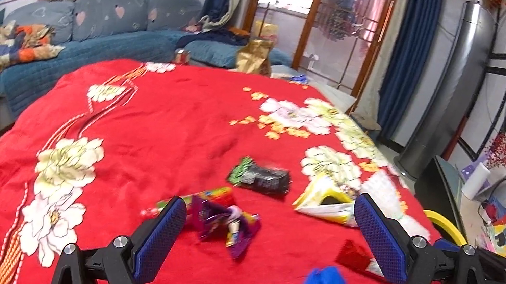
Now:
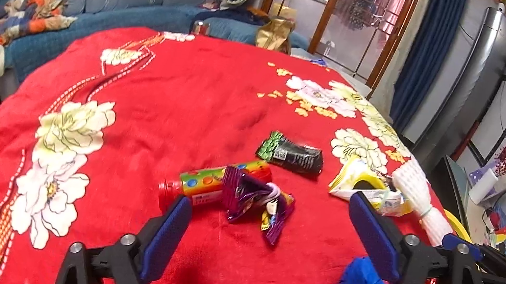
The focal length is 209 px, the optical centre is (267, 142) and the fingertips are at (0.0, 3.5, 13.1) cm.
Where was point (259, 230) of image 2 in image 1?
[225, 247]
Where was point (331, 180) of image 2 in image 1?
[296, 199]
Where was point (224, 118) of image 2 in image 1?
[197, 148]
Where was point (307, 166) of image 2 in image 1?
[272, 187]
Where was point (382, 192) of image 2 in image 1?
[348, 206]
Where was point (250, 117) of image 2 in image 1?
[222, 146]
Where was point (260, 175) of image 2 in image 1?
[224, 199]
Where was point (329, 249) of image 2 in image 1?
[293, 261]
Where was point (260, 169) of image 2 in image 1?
[225, 194]
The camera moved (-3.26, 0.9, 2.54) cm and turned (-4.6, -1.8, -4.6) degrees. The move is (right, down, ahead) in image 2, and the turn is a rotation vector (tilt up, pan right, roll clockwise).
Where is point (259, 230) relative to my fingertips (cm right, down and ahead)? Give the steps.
Match in image 1: (225, 247)
Lens distortion: too large to triangulate
Estimated depth ≈ 16.1 cm
Right of the camera ≈ -0.6 cm
Down from the camera ≈ 7.3 cm
Offset = (right, down, depth) - fingertips = (-0.6, 7.3, 16.1) - (0.0, 3.5, 13.1) = (-0.6, 3.8, 3.0) cm
Would closing now pinch that exact spot? no
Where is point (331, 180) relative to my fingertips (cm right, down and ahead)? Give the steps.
Match in image 1: (296, 199)
Lens distortion: small
Without the rotation = (296, 199) rotated by (4.6, 1.8, 4.6) degrees = (298, 184)
Shift in x = 298 - 331 = -33 px
Pixels from centre = 298 - 267 = 31 px
Depth = (focal length × move right - pixels from centre × move ahead) / shift = (209 × (-3.26) - 31 × 2.54) / (-33) = (-681.34 - 78.74) / (-33) = -760.08 / (-33) = 23.0 cm
Right of the camera ≈ 7.4 cm
Down from the camera ≈ 4.4 cm
Offset = (right, down, depth) - fingertips = (7.4, 4.4, 23.0) - (0.0, 3.5, 13.1) = (7.4, 0.9, 9.9) cm
Would closing now pinch that exact spot? no
